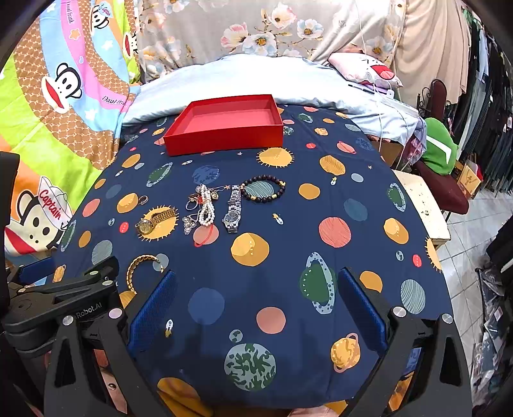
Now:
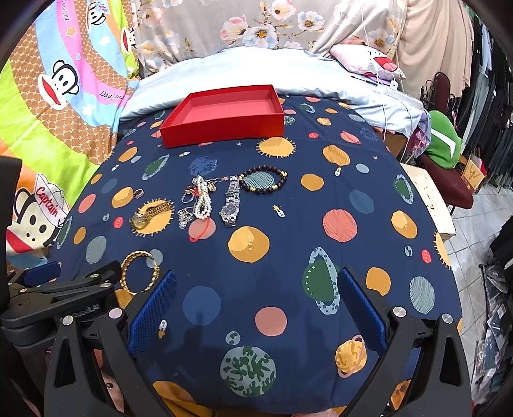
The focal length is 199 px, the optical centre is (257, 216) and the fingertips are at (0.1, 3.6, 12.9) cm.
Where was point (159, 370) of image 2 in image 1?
[165, 367]
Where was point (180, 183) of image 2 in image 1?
[184, 191]
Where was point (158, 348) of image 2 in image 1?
[161, 347]
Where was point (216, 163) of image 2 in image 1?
[218, 172]
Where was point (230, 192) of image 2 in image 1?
[232, 200]
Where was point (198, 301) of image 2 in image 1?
[203, 302]
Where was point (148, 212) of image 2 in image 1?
[154, 218]
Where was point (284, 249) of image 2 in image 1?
[283, 254]
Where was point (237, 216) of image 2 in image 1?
[239, 223]
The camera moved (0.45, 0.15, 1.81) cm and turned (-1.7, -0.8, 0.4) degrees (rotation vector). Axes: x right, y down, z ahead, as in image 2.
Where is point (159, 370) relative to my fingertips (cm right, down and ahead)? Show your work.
Match in image 1: (165, 367)
Lens distortion: too large to triangulate
Depth ~ 13.6 cm
Right of the camera ~ -9.8 cm
Down from the camera ~ 15.5 cm
Offset = (right, down, depth) - fingertips = (-9.8, 15.5, 13.6) - (0.1, 3.6, 12.9) = (-9.9, 11.9, 0.7) cm
If I closed now, would that point be between the fingertips? no
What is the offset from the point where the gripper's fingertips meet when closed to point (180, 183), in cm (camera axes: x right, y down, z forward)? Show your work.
Match in image 1: (184, 191)
Lens distortion: small
Without the rotation = (184, 191) rotated by (1.7, 0.8, -0.4) degrees = (187, 186)
Disparity in x = 187 - 180 = 7 px, too small to triangulate
Depth ~ 29.9 cm
Right of the camera ~ -12.3 cm
Down from the camera ~ -5.2 cm
Offset = (right, down, depth) - fingertips = (-12.3, -5.2, 29.9) - (0.1, 3.6, 12.9) = (-12.4, -8.8, 17.0) cm
If I closed now, would that point be between the fingertips? no
